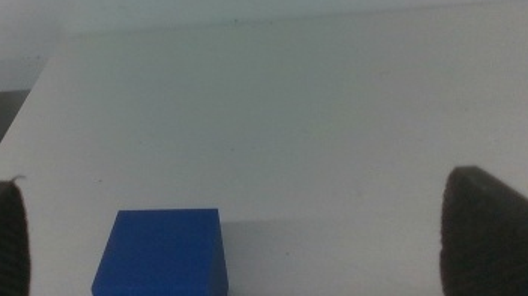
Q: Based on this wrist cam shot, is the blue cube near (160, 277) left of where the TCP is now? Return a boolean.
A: True
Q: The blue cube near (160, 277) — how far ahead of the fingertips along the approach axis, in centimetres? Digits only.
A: 14.0
